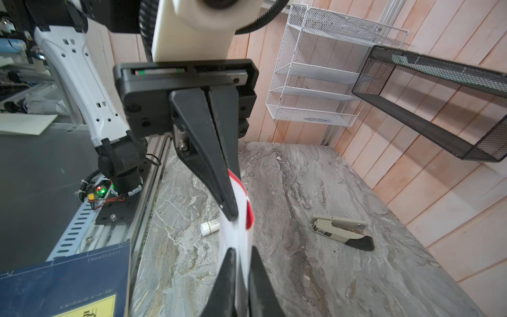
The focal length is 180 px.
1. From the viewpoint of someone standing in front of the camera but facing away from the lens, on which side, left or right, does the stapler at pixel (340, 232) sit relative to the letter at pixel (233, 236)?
right
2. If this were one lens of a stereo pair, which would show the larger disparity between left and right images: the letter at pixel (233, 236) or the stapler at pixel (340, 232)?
the letter
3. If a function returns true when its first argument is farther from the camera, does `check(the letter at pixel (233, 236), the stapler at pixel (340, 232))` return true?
no
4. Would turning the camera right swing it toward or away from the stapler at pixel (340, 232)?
toward
